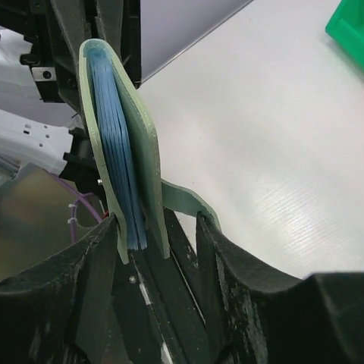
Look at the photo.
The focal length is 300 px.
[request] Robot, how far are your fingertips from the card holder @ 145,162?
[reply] Roughly 0.041 metres.
